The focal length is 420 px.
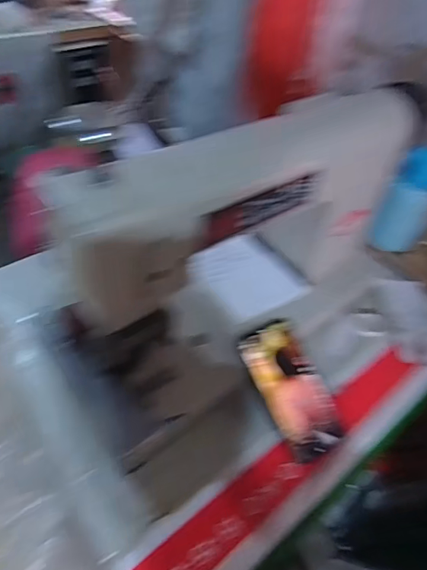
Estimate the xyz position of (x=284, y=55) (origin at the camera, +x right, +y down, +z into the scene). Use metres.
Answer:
(0.184, -0.589, 1.068)

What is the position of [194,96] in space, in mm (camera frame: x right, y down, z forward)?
(-67, -675, 1487)

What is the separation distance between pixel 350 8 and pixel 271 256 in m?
0.69

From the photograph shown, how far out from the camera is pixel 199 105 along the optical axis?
1482 millimetres

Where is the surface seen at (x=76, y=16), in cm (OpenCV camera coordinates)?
(-54.4, -106.5, 164.5)

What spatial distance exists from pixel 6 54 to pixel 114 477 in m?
1.53

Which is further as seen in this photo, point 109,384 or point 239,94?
point 239,94

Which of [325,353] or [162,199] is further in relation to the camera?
[325,353]

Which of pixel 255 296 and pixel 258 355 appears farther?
pixel 255 296

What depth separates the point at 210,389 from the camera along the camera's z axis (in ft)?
1.64

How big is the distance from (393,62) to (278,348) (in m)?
0.79

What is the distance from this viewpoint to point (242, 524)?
44.4 centimetres

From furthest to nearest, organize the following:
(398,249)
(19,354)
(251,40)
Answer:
(251,40) > (398,249) > (19,354)

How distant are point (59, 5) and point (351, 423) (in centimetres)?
171.8

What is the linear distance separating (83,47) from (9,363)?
150.0cm

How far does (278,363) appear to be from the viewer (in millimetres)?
519

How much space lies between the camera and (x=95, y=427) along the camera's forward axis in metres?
0.48

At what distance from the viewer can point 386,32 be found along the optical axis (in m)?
0.93

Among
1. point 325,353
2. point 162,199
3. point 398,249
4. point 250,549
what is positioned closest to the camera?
point 162,199

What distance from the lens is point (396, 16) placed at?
90.0 cm

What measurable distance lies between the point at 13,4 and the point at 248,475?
1692mm

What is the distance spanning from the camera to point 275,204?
44.7 centimetres

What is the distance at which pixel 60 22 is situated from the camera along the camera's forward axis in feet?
5.17
